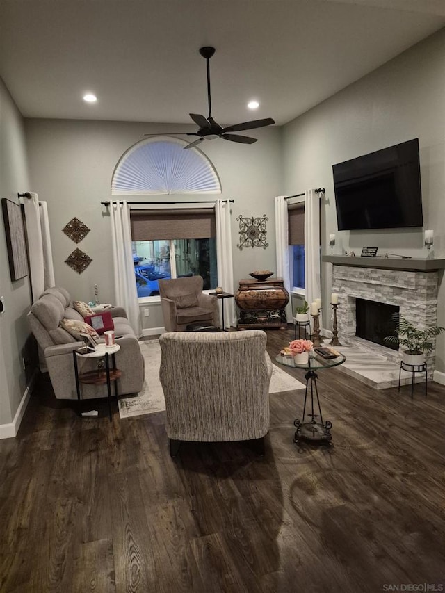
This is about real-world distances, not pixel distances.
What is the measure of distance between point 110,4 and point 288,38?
161 cm

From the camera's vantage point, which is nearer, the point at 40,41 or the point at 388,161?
the point at 40,41

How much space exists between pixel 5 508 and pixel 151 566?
108cm

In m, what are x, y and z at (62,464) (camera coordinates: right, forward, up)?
(-1.16, 2.91, -1.21)

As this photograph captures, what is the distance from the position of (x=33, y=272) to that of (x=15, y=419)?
210cm

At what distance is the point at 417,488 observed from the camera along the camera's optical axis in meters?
2.46

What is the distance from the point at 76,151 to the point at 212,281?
3003mm

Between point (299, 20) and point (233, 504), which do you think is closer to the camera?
point (233, 504)

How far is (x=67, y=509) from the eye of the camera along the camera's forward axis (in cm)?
242

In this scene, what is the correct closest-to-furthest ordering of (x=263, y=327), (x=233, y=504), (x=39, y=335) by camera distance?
(x=233, y=504) → (x=39, y=335) → (x=263, y=327)

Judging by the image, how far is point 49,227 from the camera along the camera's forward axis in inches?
236

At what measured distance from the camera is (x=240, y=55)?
405 centimetres

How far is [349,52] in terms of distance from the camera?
13.5 ft

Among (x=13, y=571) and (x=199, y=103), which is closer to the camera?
(x=13, y=571)

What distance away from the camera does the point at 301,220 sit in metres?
6.51

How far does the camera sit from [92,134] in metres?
6.14

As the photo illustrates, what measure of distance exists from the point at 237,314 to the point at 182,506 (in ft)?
15.7

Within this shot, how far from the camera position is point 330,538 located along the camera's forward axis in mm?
2094

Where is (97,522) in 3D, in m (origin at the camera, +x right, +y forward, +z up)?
(-0.71, 2.29, -1.28)

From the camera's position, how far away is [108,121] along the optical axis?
244 inches

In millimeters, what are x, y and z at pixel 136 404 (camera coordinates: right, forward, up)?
(-835, 3928, -1048)

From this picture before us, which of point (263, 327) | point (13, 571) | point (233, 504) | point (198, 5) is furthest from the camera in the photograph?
point (263, 327)

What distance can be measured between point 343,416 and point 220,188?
4580 mm
